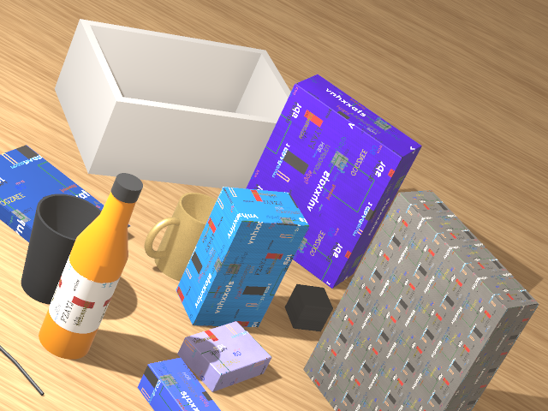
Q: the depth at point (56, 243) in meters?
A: approximately 1.58 m
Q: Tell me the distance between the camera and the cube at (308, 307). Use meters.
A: approximately 1.77 m
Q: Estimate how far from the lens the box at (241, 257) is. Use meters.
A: approximately 1.67 m
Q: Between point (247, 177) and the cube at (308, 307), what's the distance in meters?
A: approximately 0.29 m
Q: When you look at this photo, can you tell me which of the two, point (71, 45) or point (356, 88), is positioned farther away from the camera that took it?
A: point (356, 88)
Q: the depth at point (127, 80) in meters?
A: approximately 2.05 m
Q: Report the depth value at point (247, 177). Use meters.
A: approximately 1.99 m
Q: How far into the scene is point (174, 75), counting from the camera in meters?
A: approximately 2.07 m
